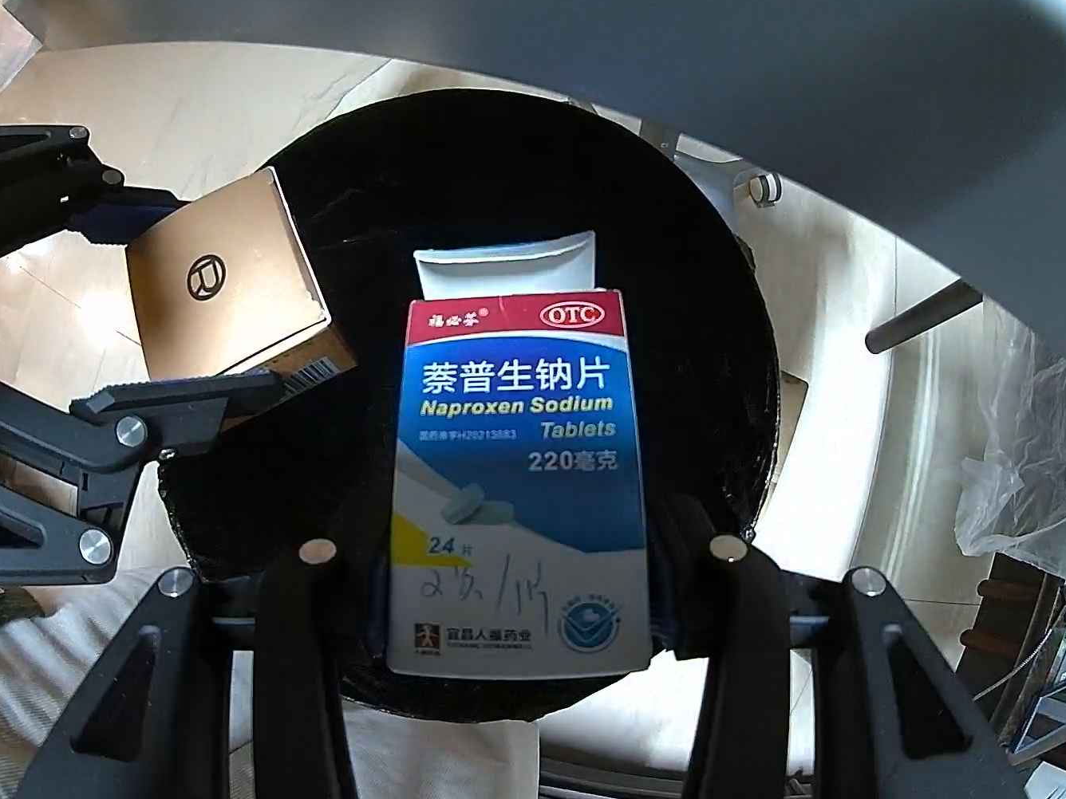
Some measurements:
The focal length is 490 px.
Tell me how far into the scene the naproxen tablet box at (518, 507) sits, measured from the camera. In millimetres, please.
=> It's about 84mm away.
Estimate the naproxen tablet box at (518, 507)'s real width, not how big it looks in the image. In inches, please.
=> 1.8in or so.
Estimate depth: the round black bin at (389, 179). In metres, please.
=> 0.170m or so.
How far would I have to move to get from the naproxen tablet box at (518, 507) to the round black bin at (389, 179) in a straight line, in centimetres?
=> Somewhere around 13.4cm.
